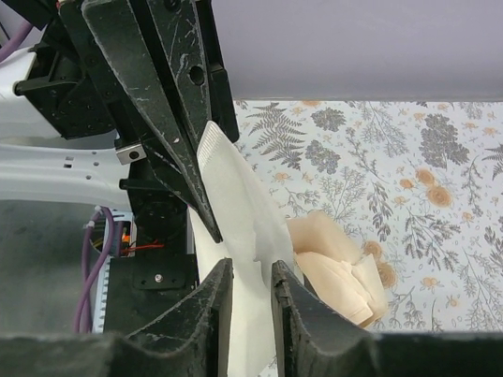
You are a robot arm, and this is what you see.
Give the along-axis distance from the fingertip plane to the paper at (256, 239). Tell me briefly.

Something like 21 millimeters.

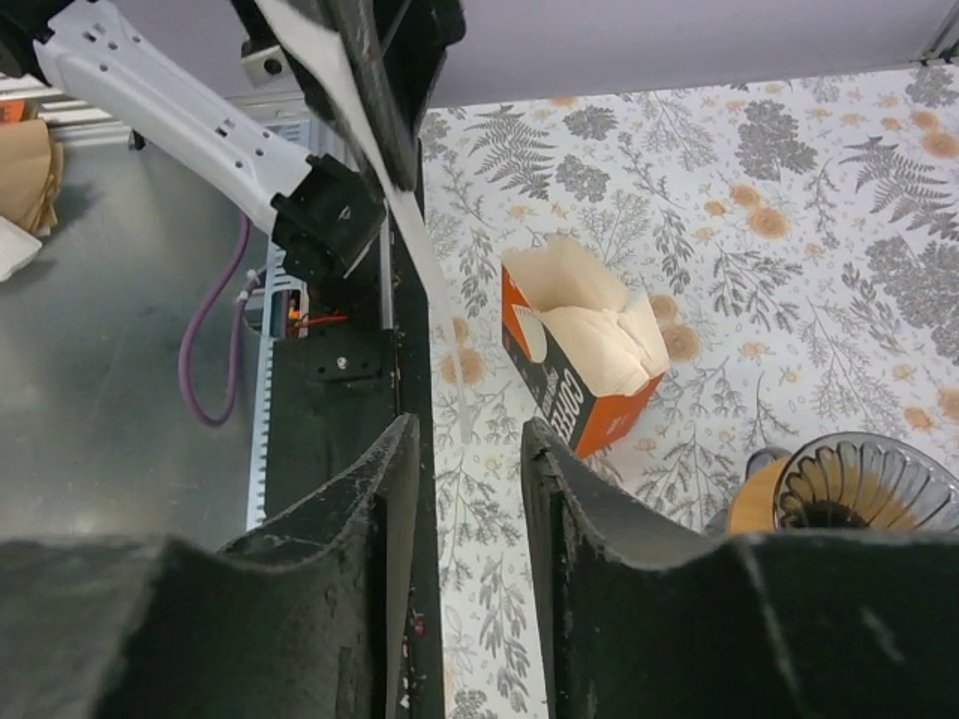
Give the along-axis distance from the fingertip plane to the carton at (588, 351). Tell me briefly.

Something like 199 millimeters.

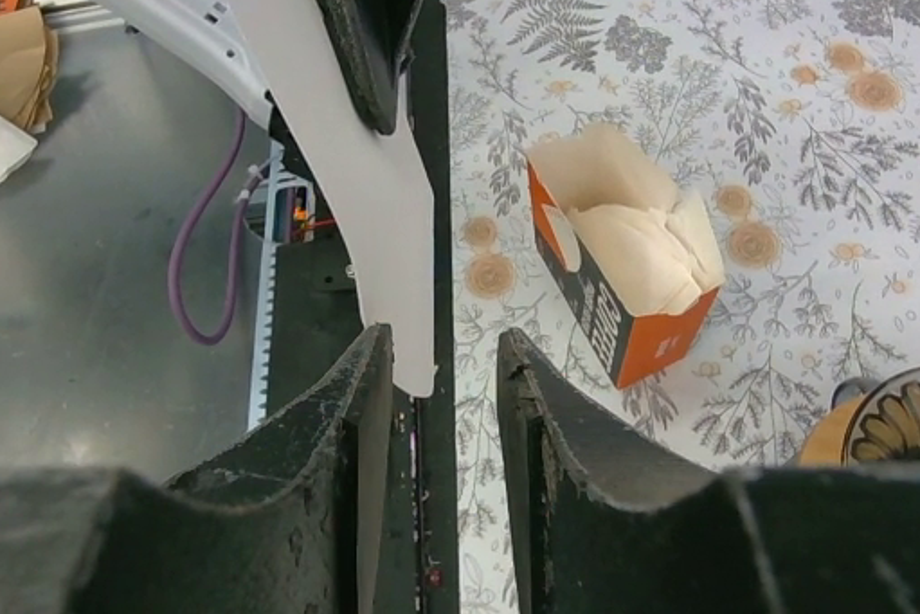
Give the along-axis distance from the fingertip plane to the paper at (369, 175). Tell me briefly.

Something like 43 millimeters.

